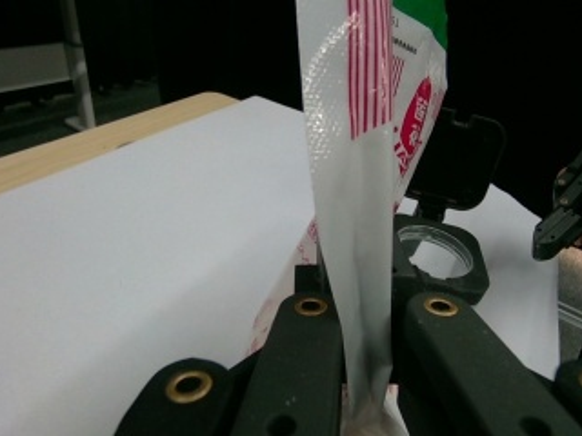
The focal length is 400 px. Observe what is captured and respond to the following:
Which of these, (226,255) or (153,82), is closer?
(226,255)

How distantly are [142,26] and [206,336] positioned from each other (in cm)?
232.9

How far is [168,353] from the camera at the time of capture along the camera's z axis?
0.922ft

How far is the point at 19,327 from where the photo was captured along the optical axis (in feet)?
0.930

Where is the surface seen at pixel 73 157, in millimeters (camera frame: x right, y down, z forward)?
(-265, -75, 499)

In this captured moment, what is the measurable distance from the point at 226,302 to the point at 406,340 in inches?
10.43

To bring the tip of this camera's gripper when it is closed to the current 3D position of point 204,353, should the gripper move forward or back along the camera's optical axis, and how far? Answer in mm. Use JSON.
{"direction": "forward", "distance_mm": 171}

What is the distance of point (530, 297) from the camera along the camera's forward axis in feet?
1.205

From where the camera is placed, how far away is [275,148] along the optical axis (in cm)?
54.4

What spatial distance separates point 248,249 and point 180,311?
91mm

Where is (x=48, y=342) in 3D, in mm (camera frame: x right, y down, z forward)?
(-165, 85, 278)

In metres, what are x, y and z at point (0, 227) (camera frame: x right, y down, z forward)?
(-0.252, 0.009, 0.359)

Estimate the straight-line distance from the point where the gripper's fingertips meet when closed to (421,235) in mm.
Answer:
200

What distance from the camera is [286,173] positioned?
0.497 metres

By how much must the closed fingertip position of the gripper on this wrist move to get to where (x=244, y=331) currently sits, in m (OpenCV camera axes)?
(-0.052, 0.079, 0.190)

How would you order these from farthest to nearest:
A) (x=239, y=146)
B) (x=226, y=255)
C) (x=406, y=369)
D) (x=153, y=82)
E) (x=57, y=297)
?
(x=153, y=82) > (x=239, y=146) > (x=226, y=255) > (x=57, y=297) > (x=406, y=369)

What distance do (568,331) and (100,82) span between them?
2378 millimetres

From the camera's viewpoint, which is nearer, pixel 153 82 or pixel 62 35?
pixel 62 35

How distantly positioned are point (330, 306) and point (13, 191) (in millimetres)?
431

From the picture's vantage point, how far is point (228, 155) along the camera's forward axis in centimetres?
51.2

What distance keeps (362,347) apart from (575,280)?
63.01 inches

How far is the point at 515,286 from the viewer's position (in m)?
0.377

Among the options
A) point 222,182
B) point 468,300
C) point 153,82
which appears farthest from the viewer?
point 153,82

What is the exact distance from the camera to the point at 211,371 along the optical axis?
0.061 m

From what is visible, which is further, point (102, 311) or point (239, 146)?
point (239, 146)

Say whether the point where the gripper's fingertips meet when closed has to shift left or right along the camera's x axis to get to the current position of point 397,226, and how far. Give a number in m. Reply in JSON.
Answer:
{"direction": "right", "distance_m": 0.063}

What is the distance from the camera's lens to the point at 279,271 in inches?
14.13
